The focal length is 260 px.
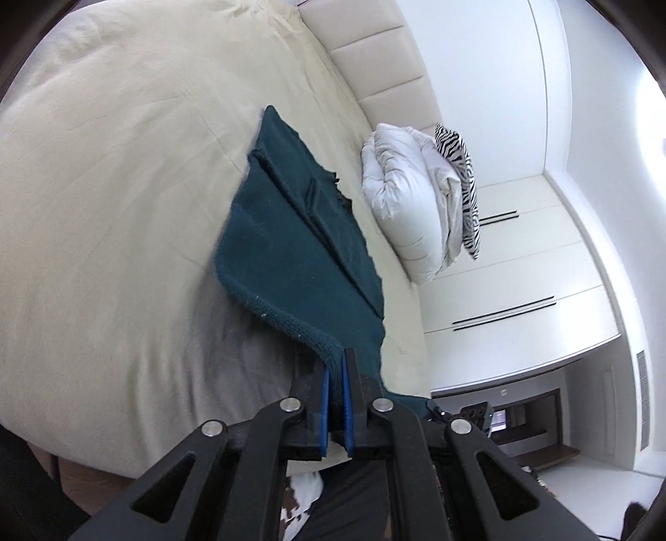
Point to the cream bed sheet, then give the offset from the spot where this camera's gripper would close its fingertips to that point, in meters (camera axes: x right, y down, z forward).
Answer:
(124, 187), offset (-0.145, -0.105, -0.008)

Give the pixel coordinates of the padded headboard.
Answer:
(374, 62)

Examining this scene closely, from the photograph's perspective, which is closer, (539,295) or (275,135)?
(275,135)

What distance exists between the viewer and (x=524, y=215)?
6.346ft

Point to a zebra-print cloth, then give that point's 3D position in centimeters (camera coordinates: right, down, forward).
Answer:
[466,183], at (49.4, -38.8, 80.1)

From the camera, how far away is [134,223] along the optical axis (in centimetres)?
13.1

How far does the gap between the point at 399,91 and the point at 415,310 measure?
1.495 meters

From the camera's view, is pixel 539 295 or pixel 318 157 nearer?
pixel 318 157

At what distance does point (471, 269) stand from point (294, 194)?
2123 millimetres

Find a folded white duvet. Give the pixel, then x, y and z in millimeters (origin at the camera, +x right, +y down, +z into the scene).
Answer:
[403,199], at (229, -286, 776)

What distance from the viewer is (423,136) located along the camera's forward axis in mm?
947

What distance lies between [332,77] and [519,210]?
2.137 metres

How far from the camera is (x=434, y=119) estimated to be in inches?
60.64

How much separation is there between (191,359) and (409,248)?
91.2cm

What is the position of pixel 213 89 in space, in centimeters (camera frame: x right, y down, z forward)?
(-14.5, -24.0, 21.3)

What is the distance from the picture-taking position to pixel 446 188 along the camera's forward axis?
819 millimetres

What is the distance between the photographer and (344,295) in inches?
16.83

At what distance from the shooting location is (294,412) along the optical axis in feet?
0.227

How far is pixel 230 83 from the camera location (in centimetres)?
24.5

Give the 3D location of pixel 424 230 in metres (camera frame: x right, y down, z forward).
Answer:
(0.331, -0.209, 0.873)

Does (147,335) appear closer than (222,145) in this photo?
Yes

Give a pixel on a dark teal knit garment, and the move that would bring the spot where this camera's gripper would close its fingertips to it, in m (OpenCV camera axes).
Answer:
(291, 232), offset (-0.053, -0.104, 0.183)
